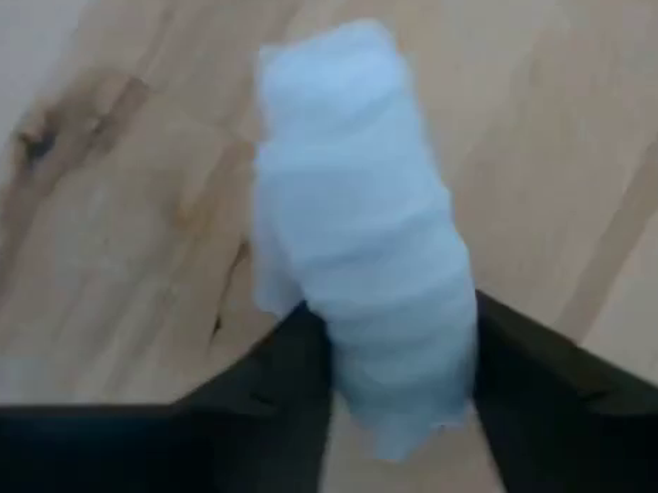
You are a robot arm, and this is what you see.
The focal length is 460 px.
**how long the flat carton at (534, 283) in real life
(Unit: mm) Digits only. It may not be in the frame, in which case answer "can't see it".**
can't see it

